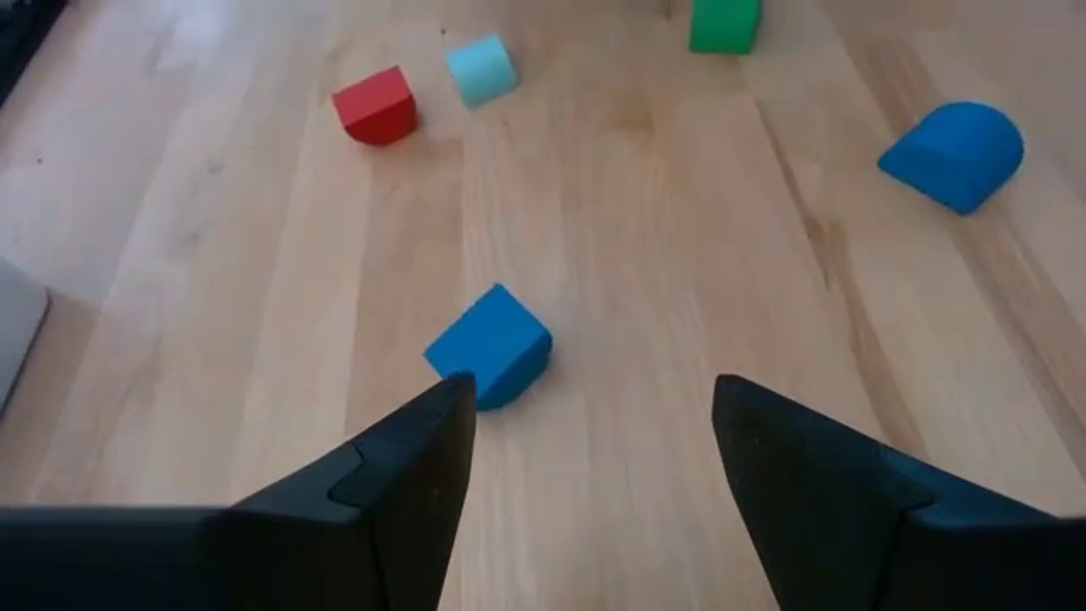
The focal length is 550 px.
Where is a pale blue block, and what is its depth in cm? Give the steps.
Location: (481, 68)
Edge pixels: (453, 83), (511, 58)
Size in the image = sqrt((511 - 453)^2 + (83 - 58)^2) = 63 px
Actual size ≈ 3.2 cm
Distance from the camera = focal length * actual size / size in the image = 550 * 3.2 / 63 = 27.9 cm
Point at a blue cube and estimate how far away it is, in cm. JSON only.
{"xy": [489, 345], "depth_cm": 19.2}
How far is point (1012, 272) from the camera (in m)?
0.19
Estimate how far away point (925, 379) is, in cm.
17.8
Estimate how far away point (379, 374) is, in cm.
22.0
